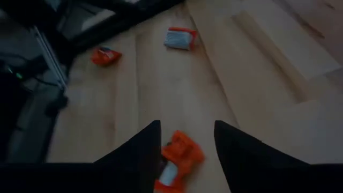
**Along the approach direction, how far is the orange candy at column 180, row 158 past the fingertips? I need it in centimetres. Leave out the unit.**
6.8

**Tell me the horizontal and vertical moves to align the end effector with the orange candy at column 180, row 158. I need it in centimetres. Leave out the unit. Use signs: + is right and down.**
(-0.3, 8.1)

